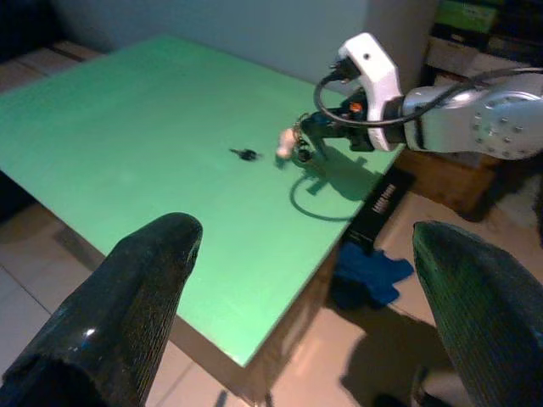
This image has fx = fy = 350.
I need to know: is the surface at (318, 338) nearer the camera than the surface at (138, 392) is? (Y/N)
N.
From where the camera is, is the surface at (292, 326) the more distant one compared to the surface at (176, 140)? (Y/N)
Y.
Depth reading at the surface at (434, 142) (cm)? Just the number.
31.1
